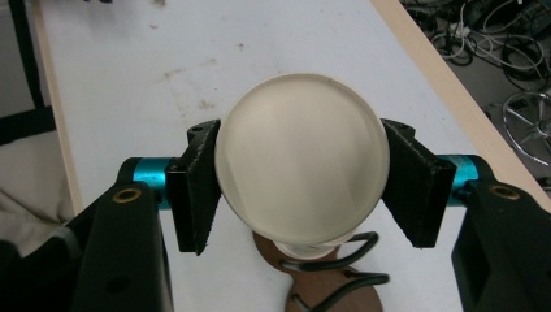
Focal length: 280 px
How far do you reckon the spot at (374, 37) is from the spot at (494, 165), in centimeters? Answer in JSON.
Answer:
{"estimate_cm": 26.6}
What is the depth value of the spot at (315, 181), in centimeters? Answer in JSON.
Answer:
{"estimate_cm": 9.3}
Give me the depth of the spot at (494, 165). Give it in centimeters. Answer in JSON.
Answer:
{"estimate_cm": 40.9}
depth of the spot at (78, 69)
Give it in centimeters. Answer in JSON.
Answer:
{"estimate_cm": 39.2}
Now determine: the spot at (152, 219) or the spot at (374, 37), which is farther from the camera? Answer in JSON.
Answer:
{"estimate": "spot at (374, 37)"}
Estimate how far from the lens the spot at (452, 277) is. Give it in centimeters. Answer in JSON.
Answer:
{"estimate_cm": 33.1}
